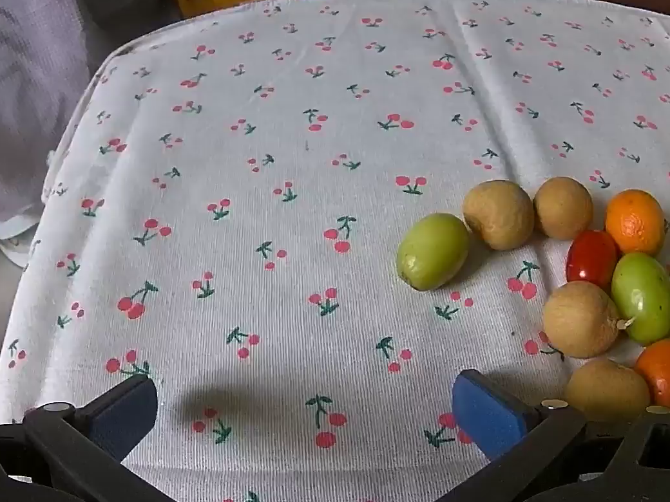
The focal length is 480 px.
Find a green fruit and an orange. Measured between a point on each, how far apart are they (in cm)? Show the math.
Green fruit: at (435, 246), depth ≈ 17.1 cm
Orange: at (632, 211), depth ≈ 16.1 cm
Offset across the image ≈ 8.6 cm
Depth offset = 17.1 - 16.1 = 1.0 cm
Total distance = √(offset across the image² + depth offset²) = √(8.6² + 1.0²) = 8.7 cm
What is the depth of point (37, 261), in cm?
20.9
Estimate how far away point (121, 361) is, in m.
0.174
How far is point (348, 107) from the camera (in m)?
0.252
